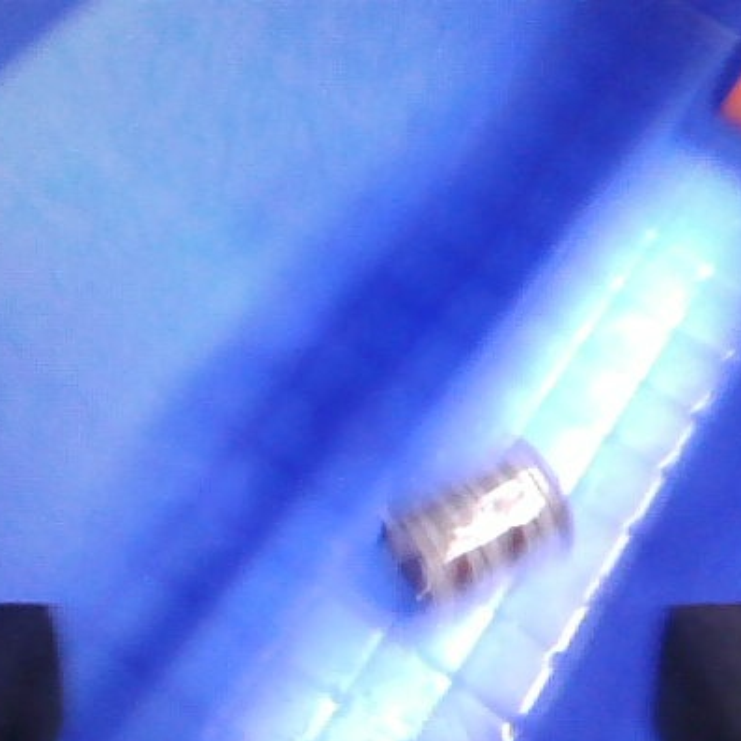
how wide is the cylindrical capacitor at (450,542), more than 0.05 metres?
no
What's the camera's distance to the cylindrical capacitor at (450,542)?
0.277 metres
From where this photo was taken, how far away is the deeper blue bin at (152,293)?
0.312 metres
